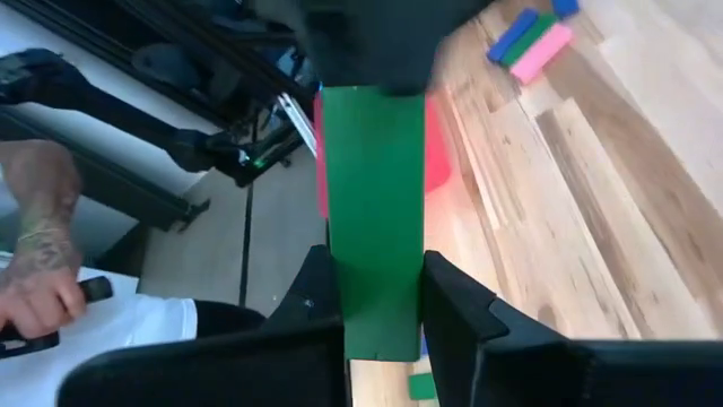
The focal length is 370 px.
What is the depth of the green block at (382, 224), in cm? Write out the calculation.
True size ≈ 2.3 cm
Opposite edges: (330, 224), (423, 224)
Size in the image = 423 - 330 = 93 px
Depth = focal length · true size / size in the image = 370 · 2.3 / 93 = 9.2 cm
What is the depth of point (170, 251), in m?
3.144
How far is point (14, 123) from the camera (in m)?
2.382
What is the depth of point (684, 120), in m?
0.328
